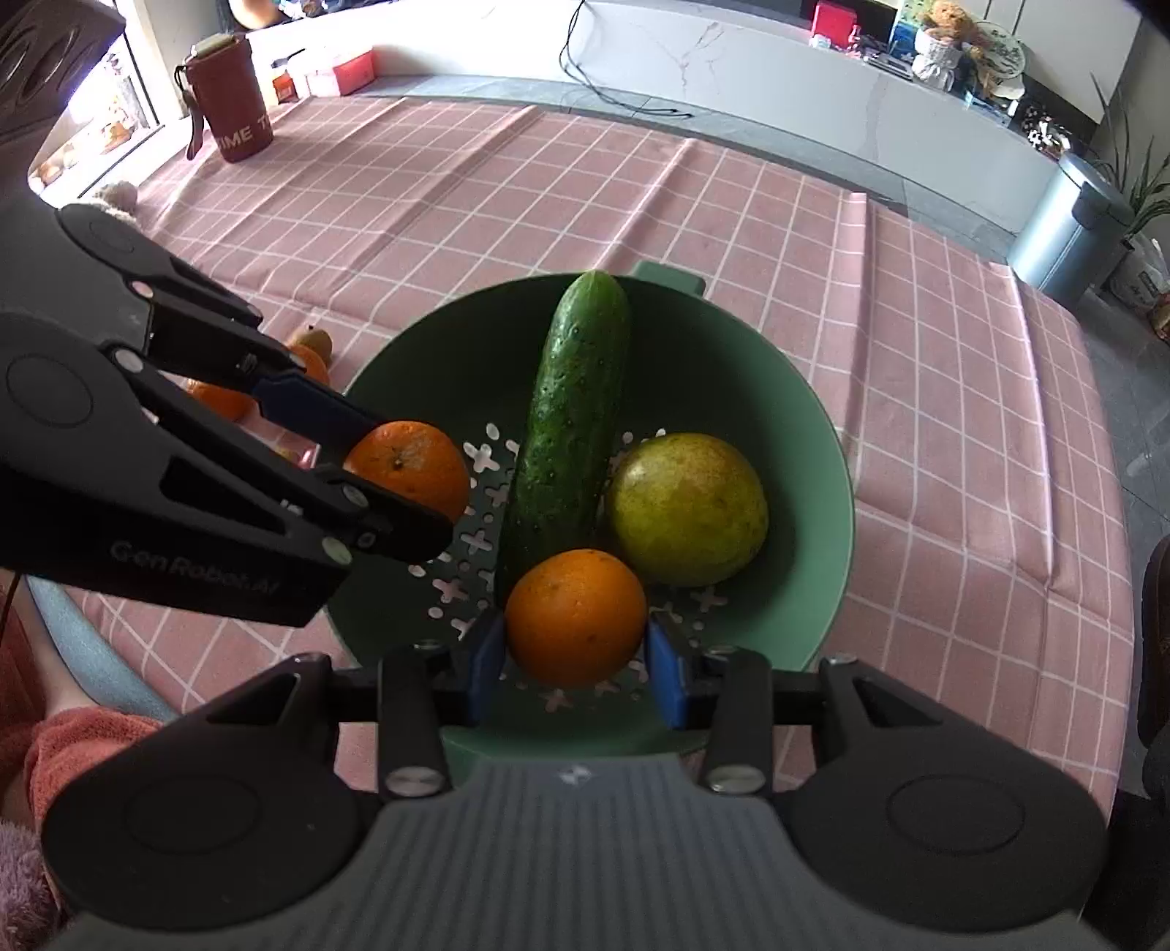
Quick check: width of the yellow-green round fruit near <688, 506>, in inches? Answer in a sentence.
To grasp the yellow-green round fruit near <688, 506>, the gripper must open about 2.4 inches.
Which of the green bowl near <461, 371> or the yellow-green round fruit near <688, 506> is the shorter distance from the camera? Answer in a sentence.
Measured from the camera, the closer of the green bowl near <461, 371> and the yellow-green round fruit near <688, 506> is the yellow-green round fruit.
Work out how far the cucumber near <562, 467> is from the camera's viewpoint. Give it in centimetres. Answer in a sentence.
The camera sees the cucumber near <562, 467> at a depth of 21.0 centimetres.
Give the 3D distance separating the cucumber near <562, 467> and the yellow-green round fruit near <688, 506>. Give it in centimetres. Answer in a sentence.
The distance from the cucumber near <562, 467> to the yellow-green round fruit near <688, 506> is 5.0 centimetres.
